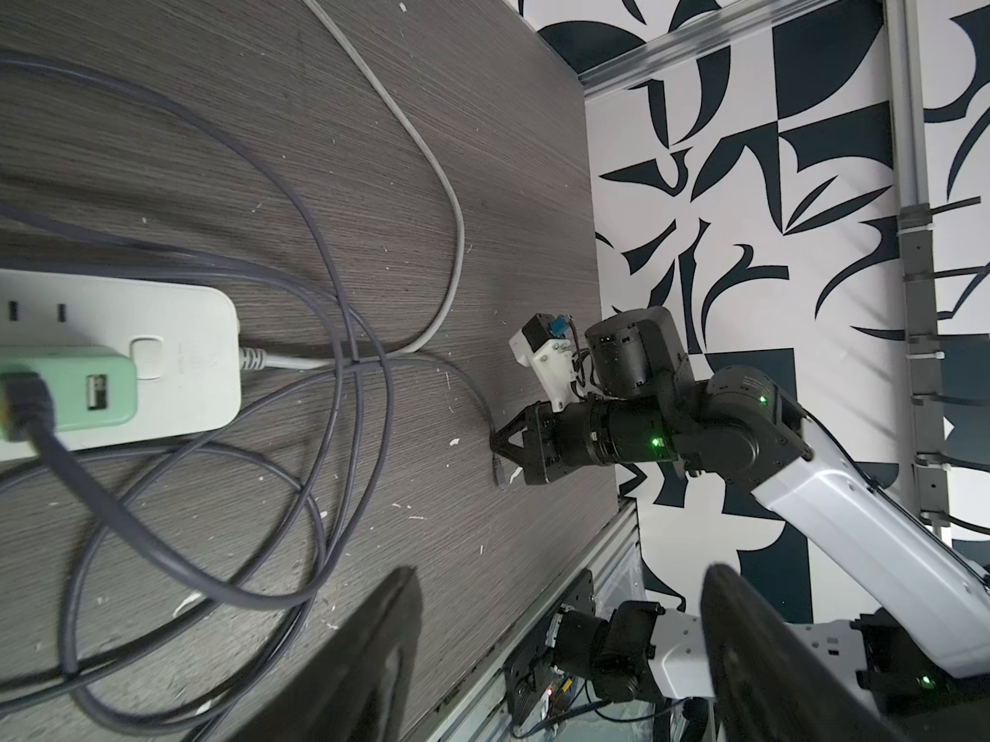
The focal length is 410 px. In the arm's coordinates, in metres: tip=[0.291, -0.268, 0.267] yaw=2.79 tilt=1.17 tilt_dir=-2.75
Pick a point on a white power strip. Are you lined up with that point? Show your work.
White power strip: pixel (165, 323)
Where the gripper would land if it went straight down: (144, 513)
Gap right in the image ≈ -0.015 m, ignoring height (the point only appears right of the landing spot because of the viewpoint)
Gap up in the image ≈ 0.089 m
Image right, in the arm's axes = (cos(yaw), sin(yaw)) = (cos(2.79), sin(2.79)) = (-0.939, 0.344)
Image up, in the arm's axes = (-sin(yaw), cos(yaw)) = (-0.344, -0.939)
Move = gap right * image right + gap up * image up = -0.015 * (-0.939, 0.344) + 0.089 * (-0.344, -0.939) = (-0.017, -0.089) m
Goal = tip + move = (0.291, -0.268) + (-0.017, -0.089) = (0.274, -0.357) m
Distance to move = sqrt((-0.017)^2 + (-0.089)^2) = 0.091 m
Lined up (within 0.02 m)? 0.091 >= 0.02, so no
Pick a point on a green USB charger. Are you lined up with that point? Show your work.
Green USB charger: pixel (91, 377)
Where the gripper would land if it went straight down: (144, 513)
Gap right in the image ≈ -0.045 m
Gap up in the image ≈ 0.055 m
Image right, in the arm's axes = (cos(yaw), sin(yaw)) = (cos(2.79), sin(2.79)) = (-0.939, 0.344)
Image up, in the arm's axes = (-sin(yaw), cos(yaw)) = (-0.344, -0.939)
Move = gap right * image right + gap up * image up = -0.045 * (-0.939, 0.344) + 0.055 * (-0.344, -0.939) = (0.023, -0.067) m
Goal = tip + move = (0.291, -0.268) + (0.023, -0.067) = (0.314, -0.335) m
Distance to move = sqrt(0.023^2 + (-0.067)^2) = 0.071 m
Lined up (within 0.02 m)? 0.071 >= 0.02, so no
